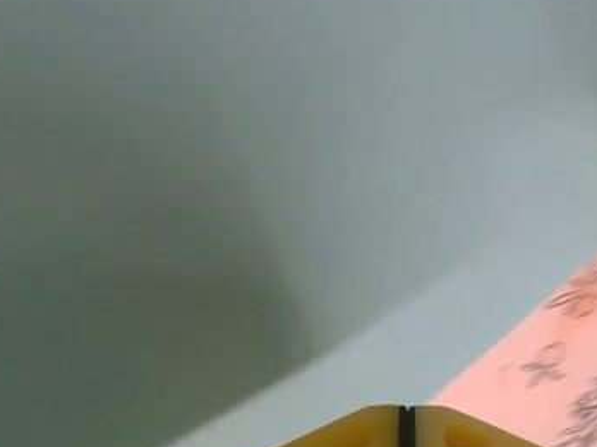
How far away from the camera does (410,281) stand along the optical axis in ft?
0.392

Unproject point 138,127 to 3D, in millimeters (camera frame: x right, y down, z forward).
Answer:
(-22, -14, 98)

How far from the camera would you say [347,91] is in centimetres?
10.5

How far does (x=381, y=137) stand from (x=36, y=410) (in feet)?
0.219

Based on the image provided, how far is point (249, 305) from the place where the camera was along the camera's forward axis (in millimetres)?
111

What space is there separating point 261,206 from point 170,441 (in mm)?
41

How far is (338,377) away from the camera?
0.395 feet

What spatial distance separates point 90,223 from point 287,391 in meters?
0.044

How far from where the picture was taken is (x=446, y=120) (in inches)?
4.42

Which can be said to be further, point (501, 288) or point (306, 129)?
point (501, 288)

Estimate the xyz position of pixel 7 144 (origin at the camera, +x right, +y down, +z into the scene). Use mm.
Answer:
(-38, -11, 94)

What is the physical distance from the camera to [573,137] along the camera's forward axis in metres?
0.122

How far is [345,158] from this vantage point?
0.109 m

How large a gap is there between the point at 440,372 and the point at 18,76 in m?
0.087

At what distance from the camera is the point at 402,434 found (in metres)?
0.081

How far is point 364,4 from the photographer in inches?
4.02

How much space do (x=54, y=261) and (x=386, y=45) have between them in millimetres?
59

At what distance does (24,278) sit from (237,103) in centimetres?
3.8

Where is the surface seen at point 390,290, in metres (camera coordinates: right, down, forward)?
(0.016, 0.012, 0.119)

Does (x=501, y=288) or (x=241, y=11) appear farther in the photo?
(x=501, y=288)

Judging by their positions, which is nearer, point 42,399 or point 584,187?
point 42,399
